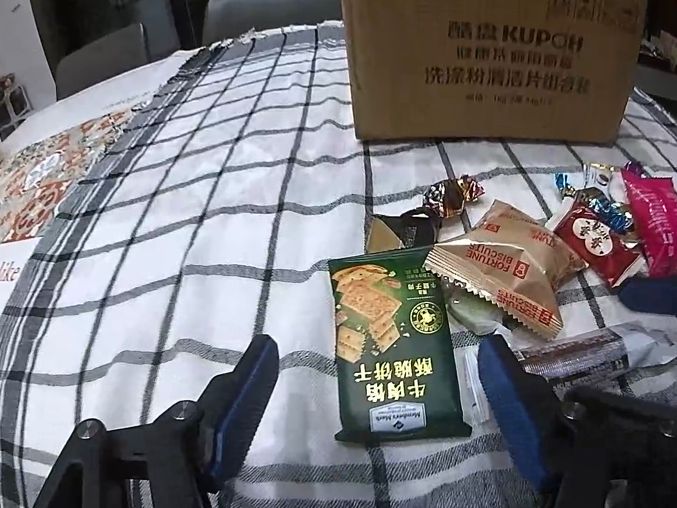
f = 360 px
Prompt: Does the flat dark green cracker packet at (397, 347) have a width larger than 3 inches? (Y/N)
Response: N

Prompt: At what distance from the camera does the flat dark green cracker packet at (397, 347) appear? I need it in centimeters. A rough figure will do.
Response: 14 centimeters

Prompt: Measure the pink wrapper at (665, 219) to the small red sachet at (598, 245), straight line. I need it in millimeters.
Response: 52 millimeters

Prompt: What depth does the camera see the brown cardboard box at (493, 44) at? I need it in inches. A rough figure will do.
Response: 8 inches

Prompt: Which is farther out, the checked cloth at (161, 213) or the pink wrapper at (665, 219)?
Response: The checked cloth

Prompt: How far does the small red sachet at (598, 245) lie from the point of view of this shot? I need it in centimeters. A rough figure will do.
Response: 17 centimeters

